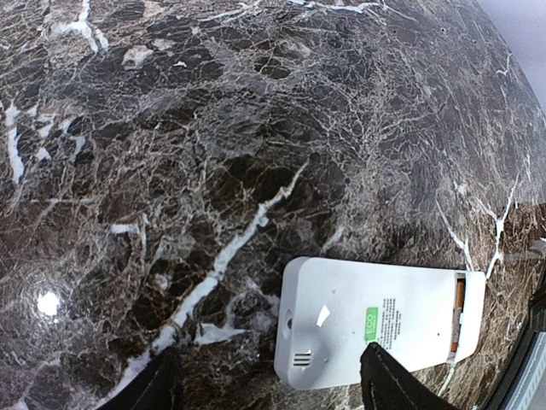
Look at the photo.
Please report the distance between the lens and the point at (166, 378). Use cm. Number only. 7.6
Give the depth of the point at (153, 344) relative to the camera. Use cm. Number only. 9.9
Tell me how far into the scene the point at (58, 161) sits, measured from the camera. Use cm. Number only. 9.9
From this vantage point, how far off is the point at (78, 164), in cm? Number only. 10.2
